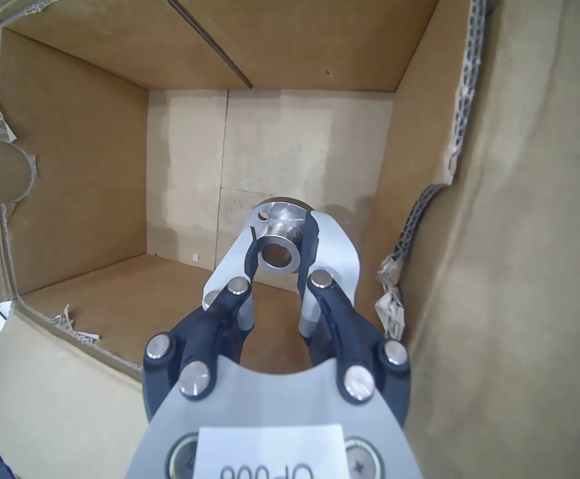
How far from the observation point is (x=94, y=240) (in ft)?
0.810

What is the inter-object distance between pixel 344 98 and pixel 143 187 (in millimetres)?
274

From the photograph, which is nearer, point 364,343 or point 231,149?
point 364,343

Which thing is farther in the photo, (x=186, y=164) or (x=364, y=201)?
(x=186, y=164)

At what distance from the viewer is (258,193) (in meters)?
0.254

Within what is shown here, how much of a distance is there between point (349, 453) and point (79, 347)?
19.0 cm

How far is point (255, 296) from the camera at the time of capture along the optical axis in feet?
0.853

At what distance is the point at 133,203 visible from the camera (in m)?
0.288

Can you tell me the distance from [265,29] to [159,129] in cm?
19.8

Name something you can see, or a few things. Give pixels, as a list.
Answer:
- small metal sleeve (278, 245)

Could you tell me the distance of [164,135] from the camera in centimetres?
27.5

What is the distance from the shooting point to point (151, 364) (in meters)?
0.065

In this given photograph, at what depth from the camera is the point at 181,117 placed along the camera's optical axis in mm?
263

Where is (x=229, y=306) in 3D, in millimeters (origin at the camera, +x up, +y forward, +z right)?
(-27, 81, -18)

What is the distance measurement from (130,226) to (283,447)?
0.317 metres

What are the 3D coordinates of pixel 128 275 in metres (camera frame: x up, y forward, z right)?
(-0.050, 0.256, -0.176)

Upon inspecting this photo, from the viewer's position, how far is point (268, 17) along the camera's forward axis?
12.7 cm

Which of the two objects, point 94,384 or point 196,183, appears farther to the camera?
point 196,183
